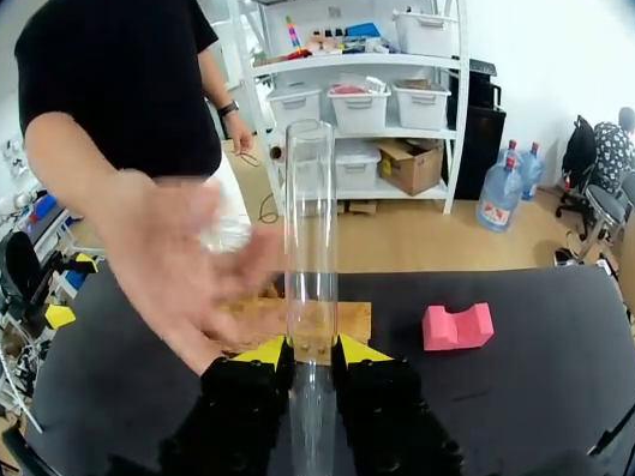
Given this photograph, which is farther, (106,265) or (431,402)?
(106,265)

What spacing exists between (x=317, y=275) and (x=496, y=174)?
1.588 m

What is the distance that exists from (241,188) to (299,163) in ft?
7.093

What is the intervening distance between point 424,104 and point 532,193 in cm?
130.4

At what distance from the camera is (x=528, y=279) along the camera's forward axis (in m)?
0.295

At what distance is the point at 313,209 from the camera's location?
12.3 cm

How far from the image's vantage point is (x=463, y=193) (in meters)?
1.580

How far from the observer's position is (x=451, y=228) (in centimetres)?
144.4

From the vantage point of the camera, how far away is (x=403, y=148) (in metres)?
1.377

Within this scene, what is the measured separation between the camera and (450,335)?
0.238 meters

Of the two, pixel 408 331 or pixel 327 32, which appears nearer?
pixel 408 331

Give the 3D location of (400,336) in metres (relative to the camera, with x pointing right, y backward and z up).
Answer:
(0.100, -0.279, -0.118)

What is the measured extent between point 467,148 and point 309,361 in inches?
67.13

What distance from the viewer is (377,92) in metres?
1.017

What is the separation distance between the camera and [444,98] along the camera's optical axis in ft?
3.377

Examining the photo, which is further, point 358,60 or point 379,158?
point 379,158

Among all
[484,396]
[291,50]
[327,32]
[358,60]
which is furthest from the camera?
[291,50]

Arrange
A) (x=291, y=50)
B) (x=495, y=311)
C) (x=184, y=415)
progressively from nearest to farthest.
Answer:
1. (x=184, y=415)
2. (x=495, y=311)
3. (x=291, y=50)

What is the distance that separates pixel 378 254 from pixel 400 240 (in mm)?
174

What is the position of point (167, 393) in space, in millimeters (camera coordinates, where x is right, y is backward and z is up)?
(-197, -242, -202)

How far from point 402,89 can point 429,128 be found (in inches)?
10.71

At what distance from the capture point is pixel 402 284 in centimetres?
33.5

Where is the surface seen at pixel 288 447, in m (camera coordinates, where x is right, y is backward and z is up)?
(-0.031, -0.196, -0.219)
